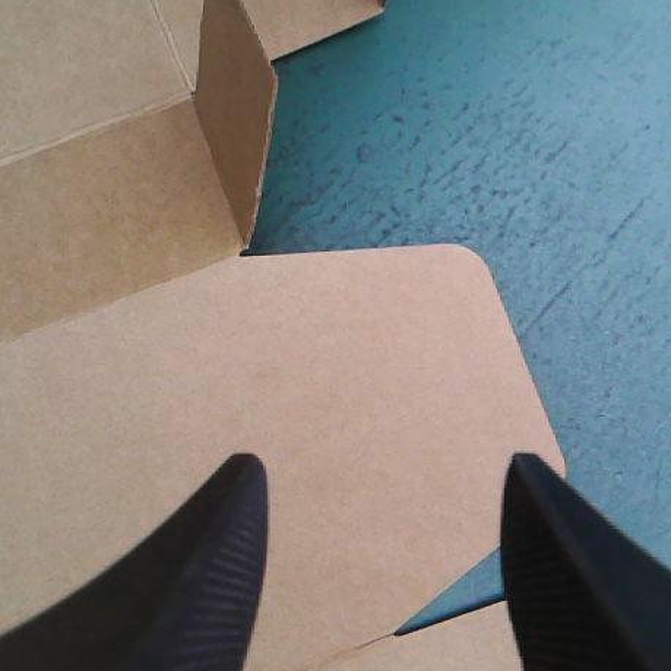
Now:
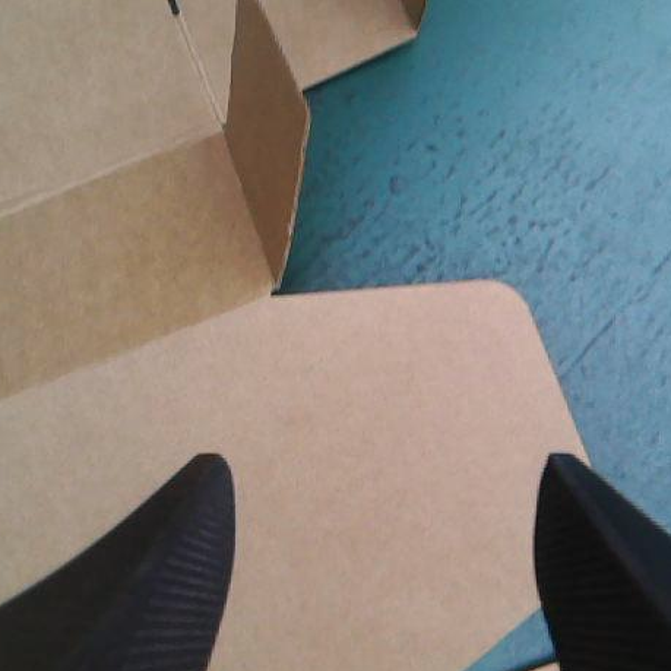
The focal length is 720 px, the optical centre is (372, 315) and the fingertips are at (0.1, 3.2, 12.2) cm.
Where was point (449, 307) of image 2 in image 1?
[414, 269]
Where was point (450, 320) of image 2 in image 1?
[415, 282]
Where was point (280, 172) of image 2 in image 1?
[248, 139]
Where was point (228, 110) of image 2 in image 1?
[197, 78]
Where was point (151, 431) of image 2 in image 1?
[121, 384]
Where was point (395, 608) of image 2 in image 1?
[360, 549]
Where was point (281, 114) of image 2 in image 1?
[249, 83]
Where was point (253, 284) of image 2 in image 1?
[222, 245]
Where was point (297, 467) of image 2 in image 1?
[266, 418]
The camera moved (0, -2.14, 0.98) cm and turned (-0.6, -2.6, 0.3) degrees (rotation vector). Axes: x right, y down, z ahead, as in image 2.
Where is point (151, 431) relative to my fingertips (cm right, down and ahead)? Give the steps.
In image 1: (121, 384)
Lens distortion: small
With the camera's turn undone = (121, 384) rotated by (0.6, 2.6, -0.3) degrees = (158, 377)
Shift in y = 377 - 431 = -54 px
Pixels from centre = 377 - 315 = 62 px
Depth = (focal length × move down - pixels from centre × move ahead) / shift = (720 × (-2.14) - 62 × 0.98) / (-54) = (-1540.8 - 60.76) / (-54) = -1601.56 / (-54) = 29.7 cm
Right of the camera = (x - centre x) × depth / focal length = (151 - 372) × 29.7 / 720 = -9.1 cm
Down from the camera = (y - centre y) × depth / focal length = (431 - 315) × 29.7 / 720 = 4.8 cm
Offset = (right, down, depth) - fingertips = (-9.1, 4.8, 29.7) - (0.1, 3.2, 12.2) = (-9.2, 1.6, 17.5) cm
Would the fingertips close on that exact spot? no
